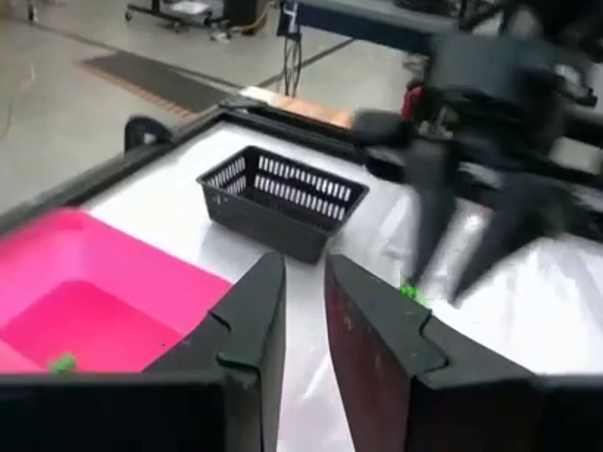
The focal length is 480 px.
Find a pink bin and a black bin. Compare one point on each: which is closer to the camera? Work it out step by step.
Pink bin: at (71, 290), depth ~ 40.7 cm
Black bin: at (283, 221), depth ~ 45.7 cm
Depths: 40.7 < 45.7
Answer: pink bin
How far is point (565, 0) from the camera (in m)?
0.246
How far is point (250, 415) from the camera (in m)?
0.044
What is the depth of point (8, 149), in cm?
226.9
